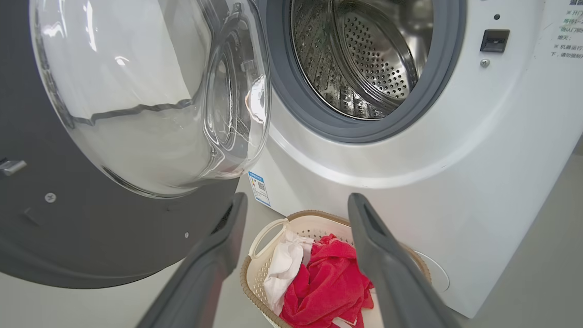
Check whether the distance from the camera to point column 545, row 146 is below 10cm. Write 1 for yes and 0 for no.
0
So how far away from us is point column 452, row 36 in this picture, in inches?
It's roughly 10.6in from the lens.
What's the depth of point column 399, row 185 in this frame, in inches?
Point column 399, row 185 sits about 15.5in away.
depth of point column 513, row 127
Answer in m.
Looks like 0.262m.
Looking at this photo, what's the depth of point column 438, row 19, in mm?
About 269mm from the camera.
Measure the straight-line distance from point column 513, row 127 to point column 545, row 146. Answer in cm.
Around 3.4cm.
